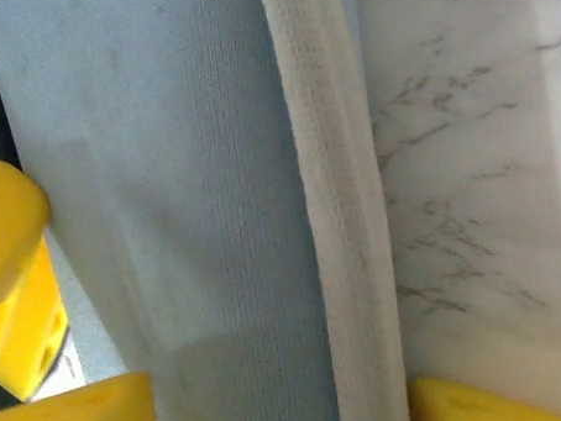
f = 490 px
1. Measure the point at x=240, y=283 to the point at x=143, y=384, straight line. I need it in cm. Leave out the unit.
2.5
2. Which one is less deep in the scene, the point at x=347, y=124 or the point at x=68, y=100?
point at x=347, y=124
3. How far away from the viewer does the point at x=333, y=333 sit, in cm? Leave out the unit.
7.2
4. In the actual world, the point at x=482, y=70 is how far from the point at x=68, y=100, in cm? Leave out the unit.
8.2
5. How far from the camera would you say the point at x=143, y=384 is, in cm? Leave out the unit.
8.6
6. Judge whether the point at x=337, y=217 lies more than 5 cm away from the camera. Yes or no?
yes
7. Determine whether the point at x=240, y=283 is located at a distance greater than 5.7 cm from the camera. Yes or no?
yes
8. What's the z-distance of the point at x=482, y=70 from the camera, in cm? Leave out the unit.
7.1
